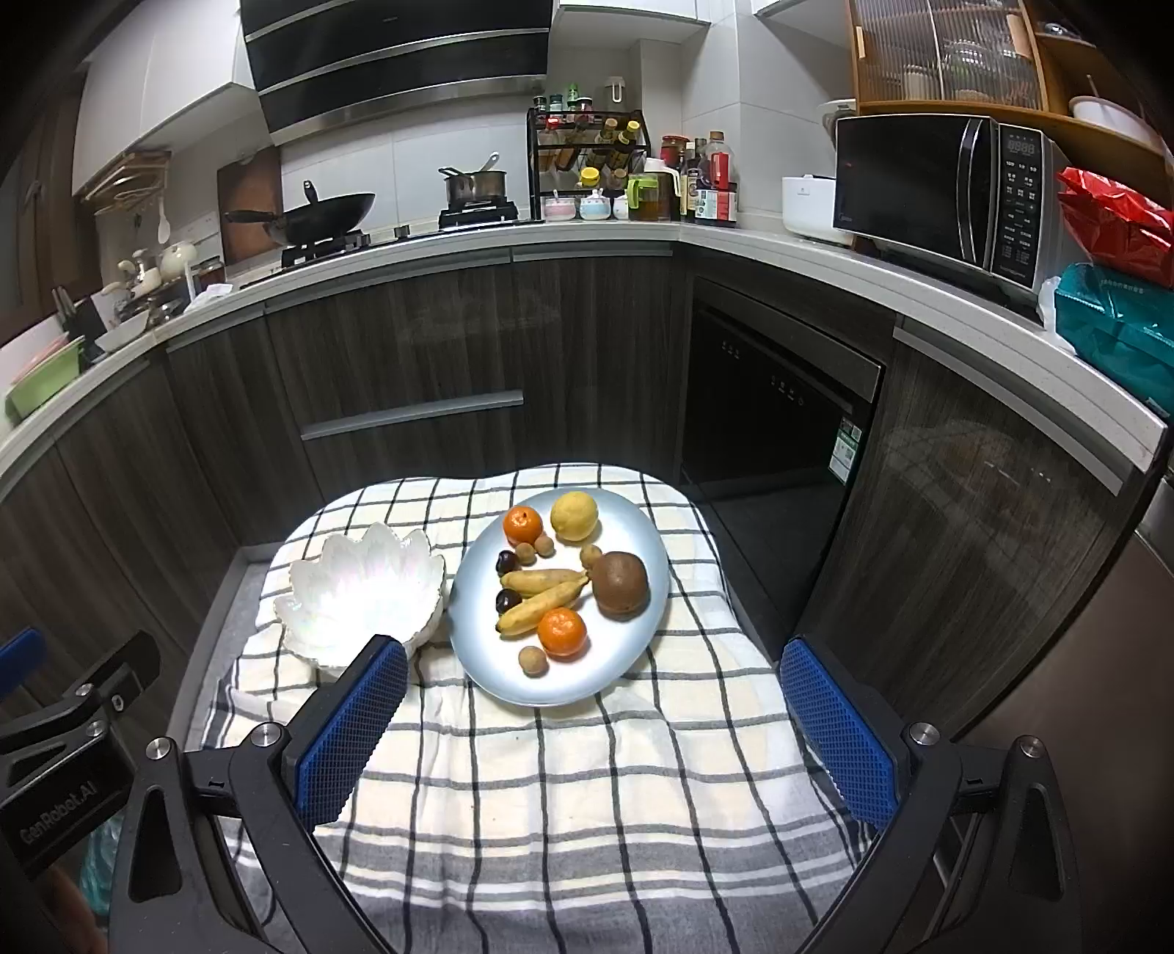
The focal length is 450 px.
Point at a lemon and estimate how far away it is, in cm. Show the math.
Pixel: (572, 514)
Opposite edges: (557, 533), (592, 498)
Apparent size = √((592 - 557)² + (533 - 498)²) = 49 px
Actual size ≈ 5.8 cm
Depth = focal length · actual size / apparent size = 450 · 5.8 / 49 = 53.3 cm
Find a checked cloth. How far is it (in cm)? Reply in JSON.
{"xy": [658, 813], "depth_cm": 29.0}
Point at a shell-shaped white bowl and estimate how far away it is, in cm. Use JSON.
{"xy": [381, 584], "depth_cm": 48.5}
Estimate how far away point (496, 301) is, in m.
0.901
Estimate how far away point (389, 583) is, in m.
0.486
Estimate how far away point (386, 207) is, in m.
1.112
